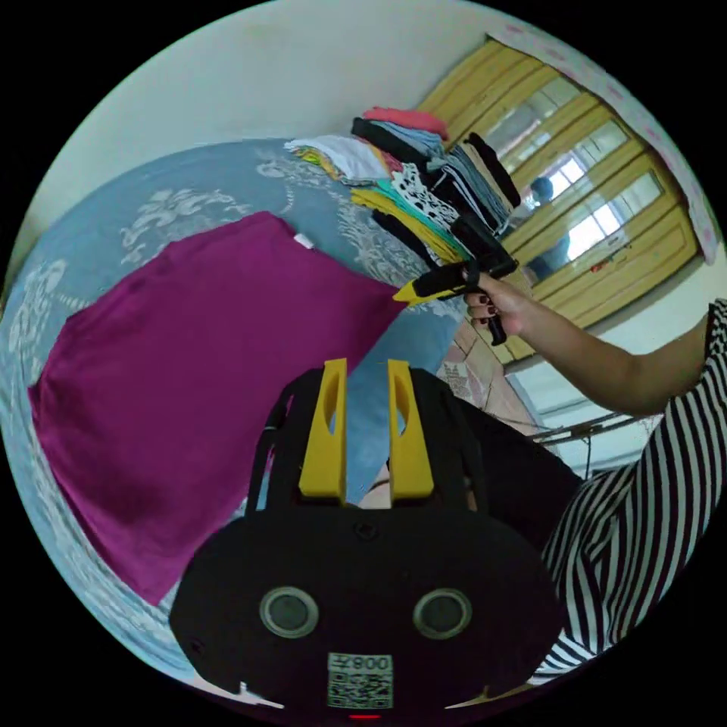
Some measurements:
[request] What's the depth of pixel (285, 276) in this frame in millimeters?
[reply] 309 mm.
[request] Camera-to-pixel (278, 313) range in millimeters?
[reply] 285 mm.
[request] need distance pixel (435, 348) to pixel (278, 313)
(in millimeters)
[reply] 303 mm.
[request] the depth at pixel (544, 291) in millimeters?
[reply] 1187 mm.
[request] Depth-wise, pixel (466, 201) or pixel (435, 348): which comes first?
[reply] Pixel (435, 348).
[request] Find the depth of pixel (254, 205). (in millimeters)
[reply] 354 mm.
